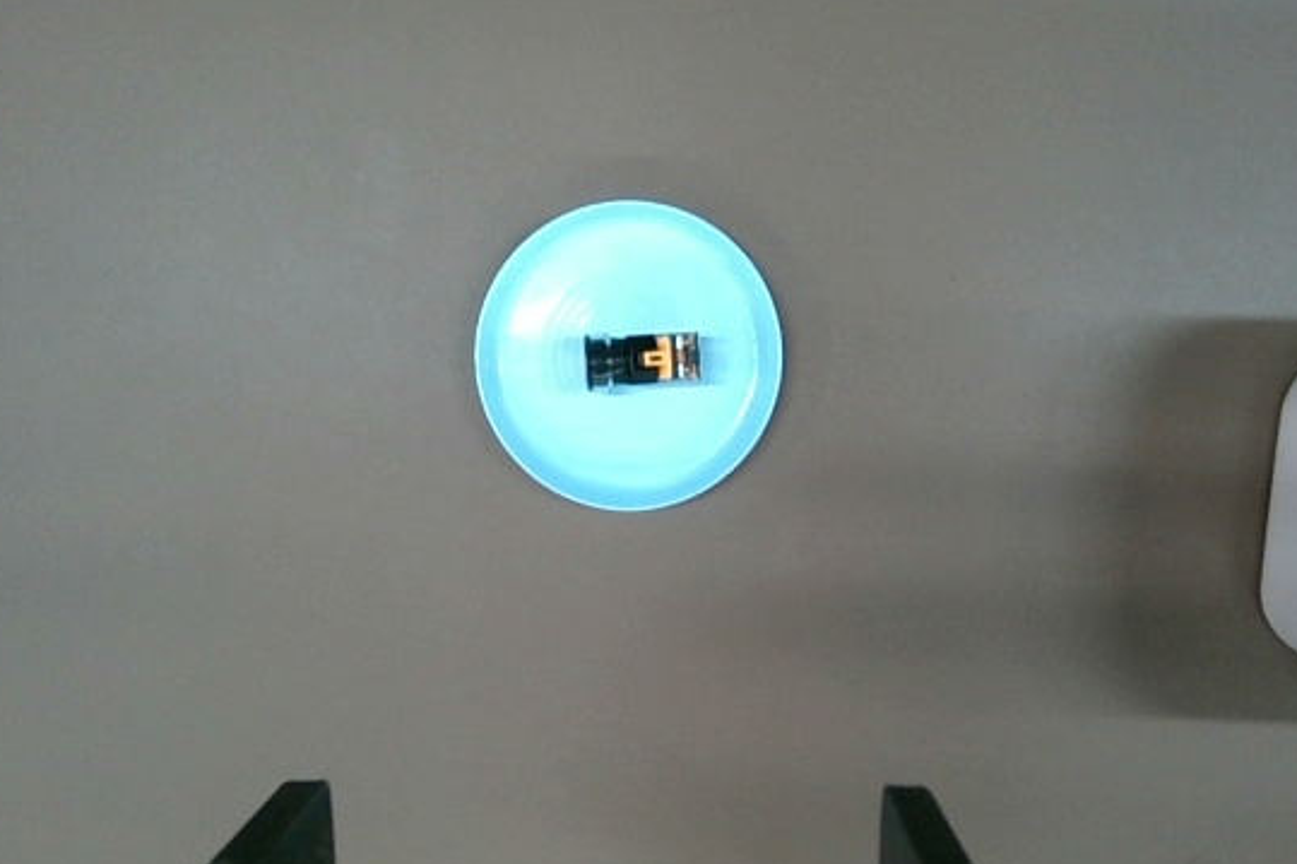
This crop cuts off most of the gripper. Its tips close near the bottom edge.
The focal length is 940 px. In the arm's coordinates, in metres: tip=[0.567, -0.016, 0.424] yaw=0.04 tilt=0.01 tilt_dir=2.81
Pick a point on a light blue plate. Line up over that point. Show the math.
Light blue plate: pixel (617, 268)
Going straight down, the gripper lands at: (653, 524)
Gap right in the image: about -0.018 m
Gap up in the image: about 0.159 m
Image right, in the arm's axes = (cos(yaw), sin(yaw)) = (cos(0.04), sin(0.04)) = (0.999, 0.040)
Image up, in the arm's axes = (-sin(yaw), cos(yaw)) = (-0.040, 0.999)
Move = gap right * image right + gap up * image up = -0.018 * (0.999, 0.040) + 0.159 * (-0.040, 0.999) = (-0.024, 0.158) m
Goal = tip + move = (0.567, -0.016) + (-0.024, 0.158) = (0.543, 0.142) m
Distance to move = sqrt((-0.024)^2 + 0.158^2) = 0.160 m
Lined up before moving (within 0.02 m)? 0.160 >= 0.02, so no
